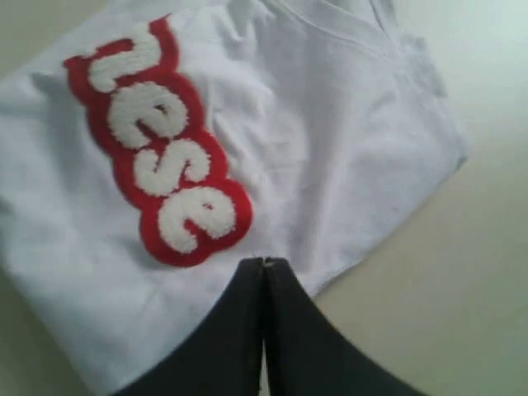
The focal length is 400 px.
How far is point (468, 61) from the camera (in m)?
0.339
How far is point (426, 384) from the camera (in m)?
0.263
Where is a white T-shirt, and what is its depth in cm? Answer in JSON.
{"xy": [213, 136], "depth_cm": 25.6}
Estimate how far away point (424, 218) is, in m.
0.295
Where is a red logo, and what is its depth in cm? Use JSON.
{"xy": [143, 107], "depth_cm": 24.2}
